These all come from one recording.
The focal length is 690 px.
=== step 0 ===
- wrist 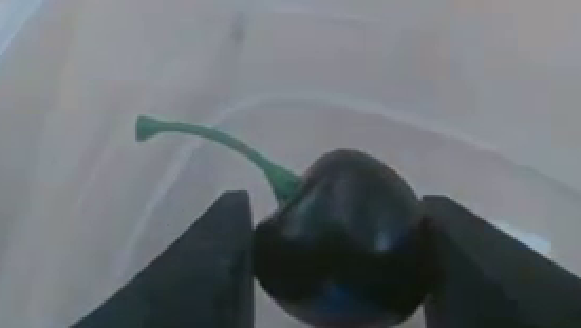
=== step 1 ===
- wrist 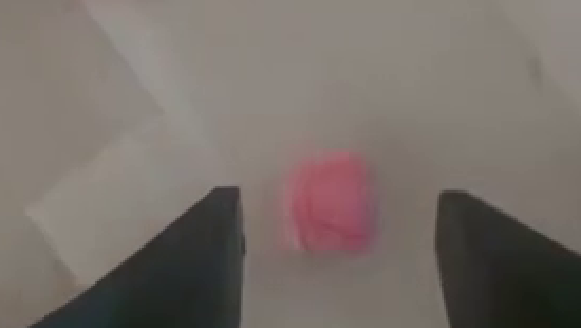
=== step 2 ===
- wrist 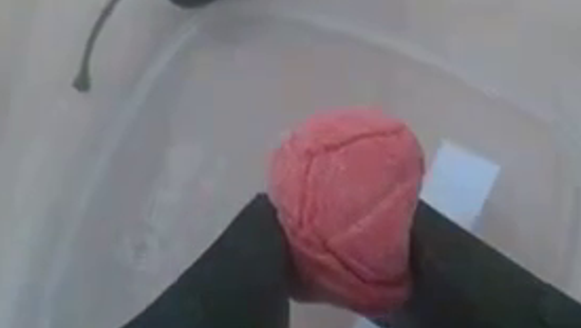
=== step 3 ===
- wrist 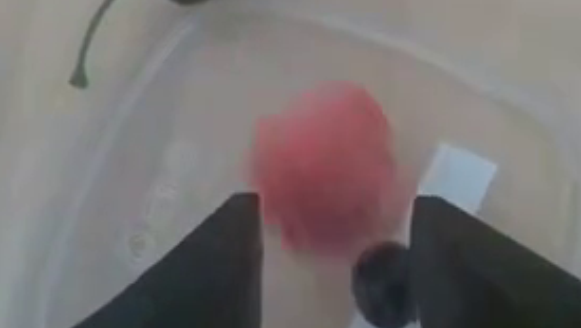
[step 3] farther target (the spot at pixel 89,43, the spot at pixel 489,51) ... The spot at pixel 89,43.
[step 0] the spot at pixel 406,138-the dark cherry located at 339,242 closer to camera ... The dark cherry located at 339,242.
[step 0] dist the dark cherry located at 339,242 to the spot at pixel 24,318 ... 0.095 m.
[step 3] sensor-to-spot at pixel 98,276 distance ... 0.156 m.
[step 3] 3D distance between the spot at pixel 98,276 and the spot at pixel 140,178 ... 0.024 m.
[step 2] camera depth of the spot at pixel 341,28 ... 0.151 m.
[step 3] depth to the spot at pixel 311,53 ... 0.151 m.
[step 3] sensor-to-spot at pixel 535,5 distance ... 0.140 m.
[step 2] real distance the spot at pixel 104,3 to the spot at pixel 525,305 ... 0.133 m.
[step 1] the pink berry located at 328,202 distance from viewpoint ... 0.192 m.
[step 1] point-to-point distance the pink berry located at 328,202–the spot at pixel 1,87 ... 0.099 m.
